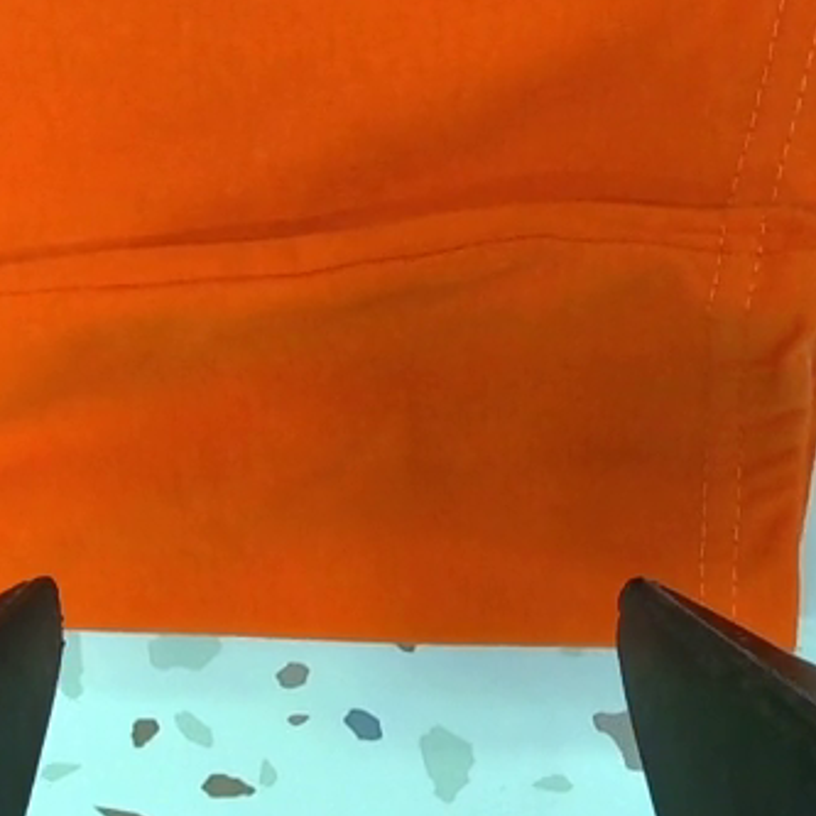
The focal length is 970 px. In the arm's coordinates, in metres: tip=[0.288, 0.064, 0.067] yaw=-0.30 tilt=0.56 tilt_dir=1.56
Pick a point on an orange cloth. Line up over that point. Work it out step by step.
Orange cloth: at (339, 260)
Where the gripper would land: (385, 484)
Offset right in the image: about -0.009 m
Offset up in the image: about 0.045 m
Image right, in the arm's axes = (cos(yaw), sin(yaw)) = (cos(-0.30), sin(-0.30)) = (0.955, -0.296)
Image up, in the arm's axes = (-sin(yaw), cos(yaw)) = (0.296, 0.955)
Move = offset right * image right + offset up * image up = -0.009 * (0.955, -0.296) + 0.045 * (0.296, 0.955) = (0.005, 0.046) m
Target = tip + move = (0.288, 0.064) + (0.005, 0.046) = (0.293, 0.110) m
Distance to move = sqrt(0.005^2 + 0.046^2) = 0.046 m
Lined up before moving (within 0.02 m)? 0.046 >= 0.02, so no
